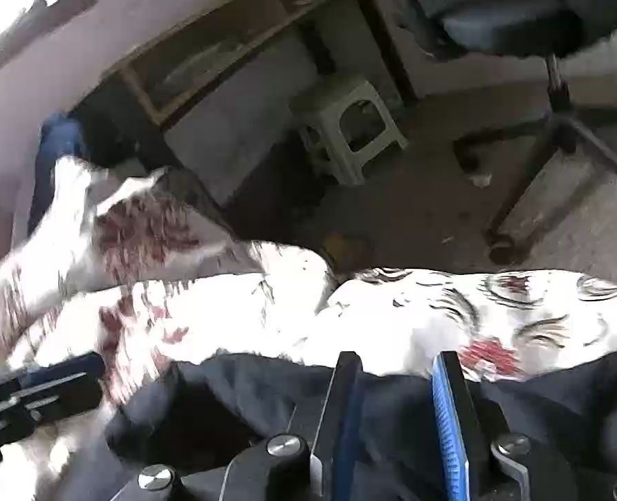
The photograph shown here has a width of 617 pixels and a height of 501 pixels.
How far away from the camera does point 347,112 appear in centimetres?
131.4

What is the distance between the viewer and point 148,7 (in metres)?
1.095

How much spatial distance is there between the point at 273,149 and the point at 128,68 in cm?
84.7

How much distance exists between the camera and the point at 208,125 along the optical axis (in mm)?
1312

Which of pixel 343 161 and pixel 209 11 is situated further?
pixel 343 161

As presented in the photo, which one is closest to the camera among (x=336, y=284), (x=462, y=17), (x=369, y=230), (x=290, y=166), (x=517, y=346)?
(x=517, y=346)

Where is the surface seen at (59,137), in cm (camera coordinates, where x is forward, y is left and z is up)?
(72.0, 50.6, 21.7)

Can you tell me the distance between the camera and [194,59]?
84.8 cm

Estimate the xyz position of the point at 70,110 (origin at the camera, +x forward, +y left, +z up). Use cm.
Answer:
(73.2, 49.6, 27.4)

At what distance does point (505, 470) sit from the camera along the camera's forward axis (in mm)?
67

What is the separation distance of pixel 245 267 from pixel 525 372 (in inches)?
16.47

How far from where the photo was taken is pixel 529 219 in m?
0.913

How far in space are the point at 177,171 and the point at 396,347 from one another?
1.795ft

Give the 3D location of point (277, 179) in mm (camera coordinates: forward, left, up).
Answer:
(1467, 111, 245)

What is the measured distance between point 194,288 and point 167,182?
24.9 centimetres

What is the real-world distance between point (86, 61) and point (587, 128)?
126.6 centimetres

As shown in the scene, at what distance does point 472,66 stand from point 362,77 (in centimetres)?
47.3

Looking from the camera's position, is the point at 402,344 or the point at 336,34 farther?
the point at 336,34

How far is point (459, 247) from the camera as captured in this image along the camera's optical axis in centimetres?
95.7

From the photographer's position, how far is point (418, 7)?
64.4 centimetres

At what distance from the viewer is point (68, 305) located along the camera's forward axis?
0.515m

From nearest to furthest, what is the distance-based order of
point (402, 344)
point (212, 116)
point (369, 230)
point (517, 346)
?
point (517, 346) < point (402, 344) < point (369, 230) < point (212, 116)

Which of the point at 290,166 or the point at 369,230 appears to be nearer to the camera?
the point at 369,230
